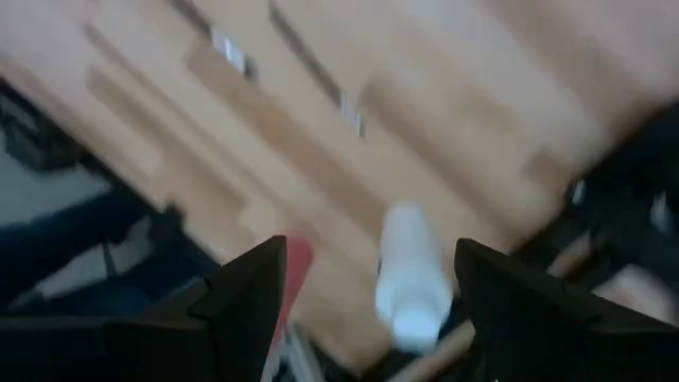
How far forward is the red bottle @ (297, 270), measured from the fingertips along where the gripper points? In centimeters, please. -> 18.1 centimeters
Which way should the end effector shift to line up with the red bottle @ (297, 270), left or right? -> left
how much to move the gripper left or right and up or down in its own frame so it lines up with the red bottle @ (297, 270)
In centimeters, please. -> 5.1 centimeters to the left; 12.5 centimeters down
